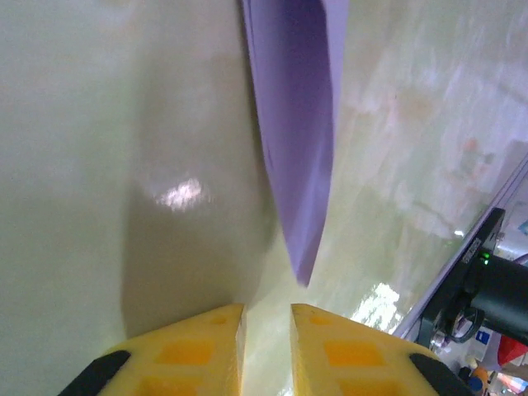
In the gripper's own coordinates, how far up or down is the lilac paper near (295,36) from its approach axis, in metres? Roughly is fine. Use a full sentence.
The vertical component of the lilac paper's offset from the gripper axis, in the wrist image, is 0.07 m up.
